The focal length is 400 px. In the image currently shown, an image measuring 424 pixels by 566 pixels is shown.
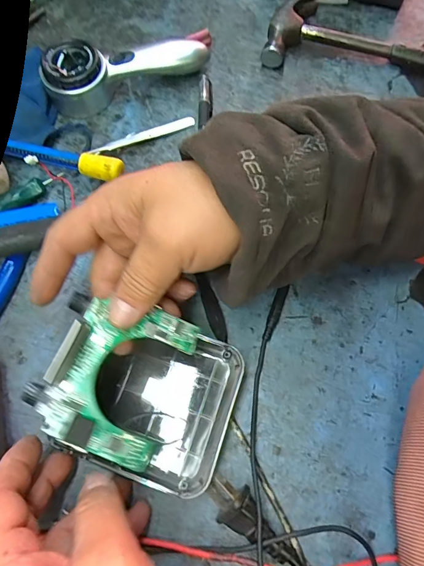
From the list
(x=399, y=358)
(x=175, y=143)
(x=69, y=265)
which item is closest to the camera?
(x=69, y=265)

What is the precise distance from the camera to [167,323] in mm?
245

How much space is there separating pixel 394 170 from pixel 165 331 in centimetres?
16.8

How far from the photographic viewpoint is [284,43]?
1.312ft

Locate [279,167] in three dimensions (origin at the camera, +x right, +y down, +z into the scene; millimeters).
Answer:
(35, -60, 205)

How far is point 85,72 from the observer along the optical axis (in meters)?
0.35

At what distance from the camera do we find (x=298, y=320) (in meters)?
0.30

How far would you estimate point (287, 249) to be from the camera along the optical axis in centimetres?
22.8

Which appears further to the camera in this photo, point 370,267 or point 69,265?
point 370,267

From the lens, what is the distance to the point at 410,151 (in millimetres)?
234

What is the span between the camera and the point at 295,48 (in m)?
0.41

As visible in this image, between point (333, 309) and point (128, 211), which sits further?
point (333, 309)

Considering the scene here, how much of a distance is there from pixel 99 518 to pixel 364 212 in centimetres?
21.4

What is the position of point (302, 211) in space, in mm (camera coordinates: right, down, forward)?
(50, -40, 219)

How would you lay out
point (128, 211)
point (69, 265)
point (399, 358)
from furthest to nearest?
point (399, 358), point (69, 265), point (128, 211)

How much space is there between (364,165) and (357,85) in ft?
0.75

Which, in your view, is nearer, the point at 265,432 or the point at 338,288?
the point at 265,432

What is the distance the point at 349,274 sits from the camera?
1.028 feet

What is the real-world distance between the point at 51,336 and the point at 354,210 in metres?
0.23

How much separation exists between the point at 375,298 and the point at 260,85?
24.0 cm

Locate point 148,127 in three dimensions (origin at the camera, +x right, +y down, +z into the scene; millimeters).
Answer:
(-61, -149, 378)

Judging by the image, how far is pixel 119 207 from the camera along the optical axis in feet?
0.72

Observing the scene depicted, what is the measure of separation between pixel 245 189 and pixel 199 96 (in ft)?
0.75
